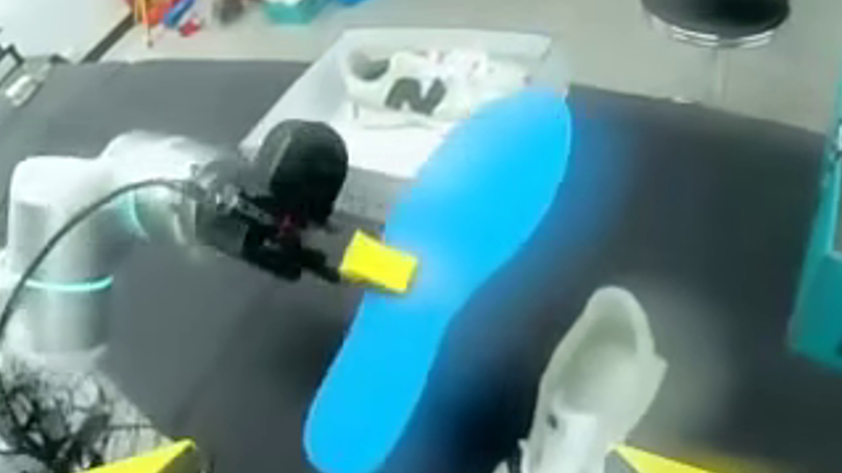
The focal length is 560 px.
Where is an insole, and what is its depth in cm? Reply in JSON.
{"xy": [489, 181], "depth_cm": 31.3}
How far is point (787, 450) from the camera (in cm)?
39.4
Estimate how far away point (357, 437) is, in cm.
30.4
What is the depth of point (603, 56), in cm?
195.0
